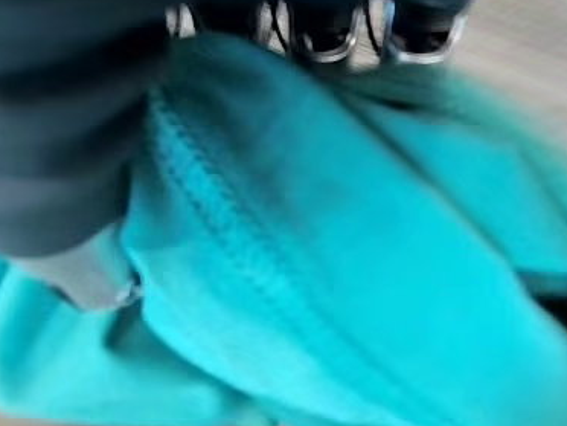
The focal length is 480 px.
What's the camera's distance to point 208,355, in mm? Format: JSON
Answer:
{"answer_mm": 105}
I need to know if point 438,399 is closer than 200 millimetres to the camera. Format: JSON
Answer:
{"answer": true}
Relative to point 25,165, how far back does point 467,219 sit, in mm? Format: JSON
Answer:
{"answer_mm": 50}
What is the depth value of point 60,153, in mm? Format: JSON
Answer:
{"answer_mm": 63}
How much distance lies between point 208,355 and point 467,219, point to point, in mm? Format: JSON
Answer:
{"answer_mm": 66}
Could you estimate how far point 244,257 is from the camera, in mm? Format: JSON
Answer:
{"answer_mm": 92}
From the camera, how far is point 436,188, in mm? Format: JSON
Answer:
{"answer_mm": 111}
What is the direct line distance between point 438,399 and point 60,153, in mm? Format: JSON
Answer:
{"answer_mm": 87}
